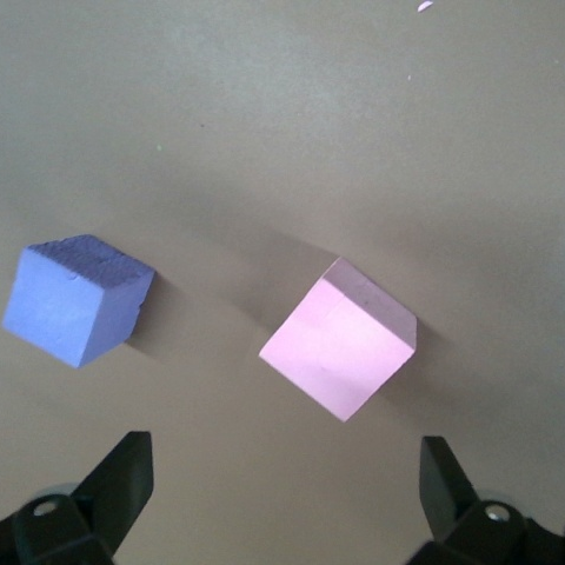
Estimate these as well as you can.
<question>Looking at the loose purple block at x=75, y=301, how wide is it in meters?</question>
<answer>About 0.085 meters.</answer>
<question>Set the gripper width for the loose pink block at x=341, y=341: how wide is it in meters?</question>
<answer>Just about 0.063 meters.</answer>
